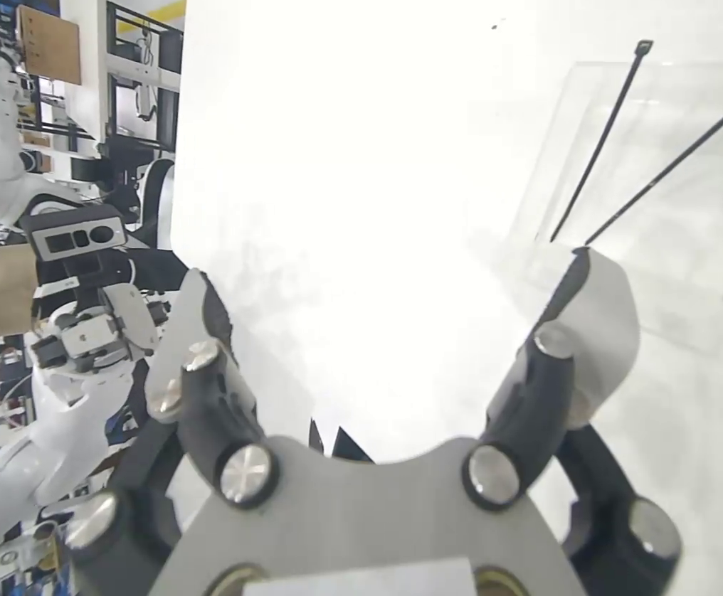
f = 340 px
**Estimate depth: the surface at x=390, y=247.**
26.5 cm.

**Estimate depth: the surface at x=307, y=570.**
5.1 cm.

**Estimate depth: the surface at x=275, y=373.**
42.4 cm.

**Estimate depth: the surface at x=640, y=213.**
14.9 cm.

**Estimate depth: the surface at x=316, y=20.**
27.8 cm.

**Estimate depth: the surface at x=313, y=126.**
30.7 cm.

